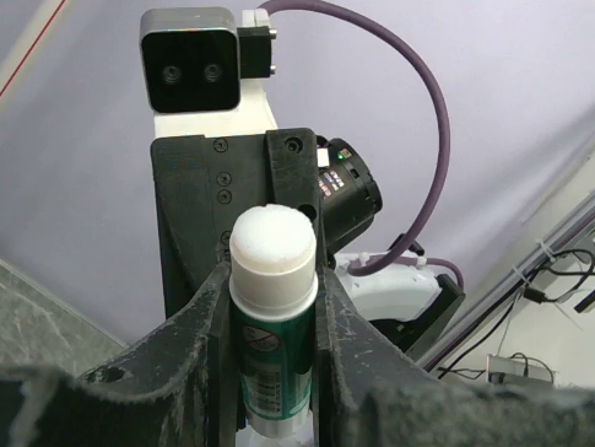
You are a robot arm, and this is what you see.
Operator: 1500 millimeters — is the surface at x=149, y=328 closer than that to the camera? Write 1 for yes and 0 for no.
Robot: 1
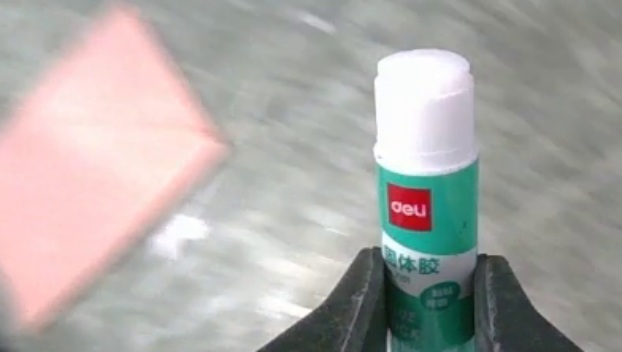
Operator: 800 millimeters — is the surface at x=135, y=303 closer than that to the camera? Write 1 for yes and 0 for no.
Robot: 1
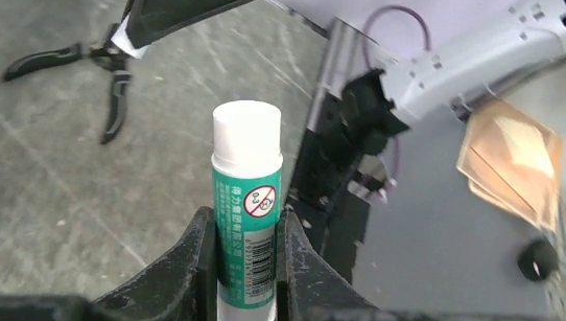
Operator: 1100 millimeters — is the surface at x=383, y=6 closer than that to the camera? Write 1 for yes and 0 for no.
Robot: 1
